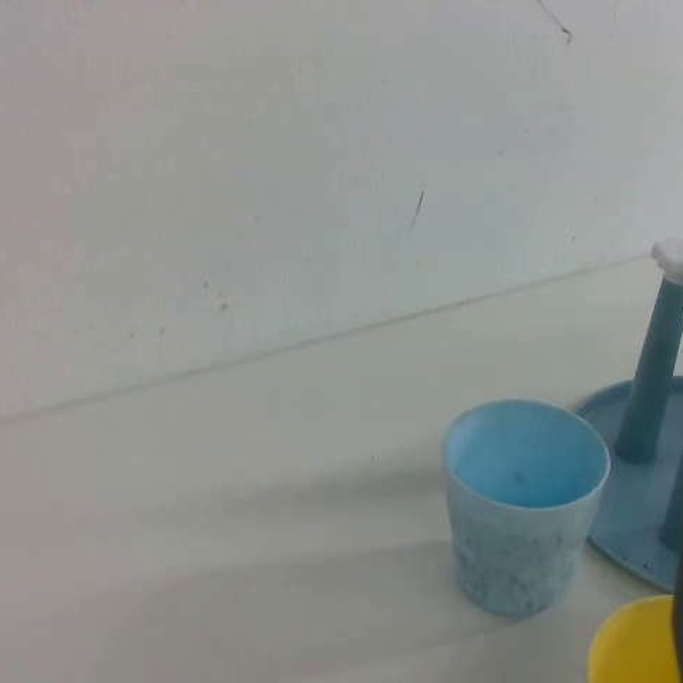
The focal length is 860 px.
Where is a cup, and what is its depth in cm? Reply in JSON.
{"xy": [524, 461], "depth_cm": 45.5}
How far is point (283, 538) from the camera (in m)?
0.481
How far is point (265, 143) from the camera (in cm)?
53.9
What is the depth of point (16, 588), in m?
0.450
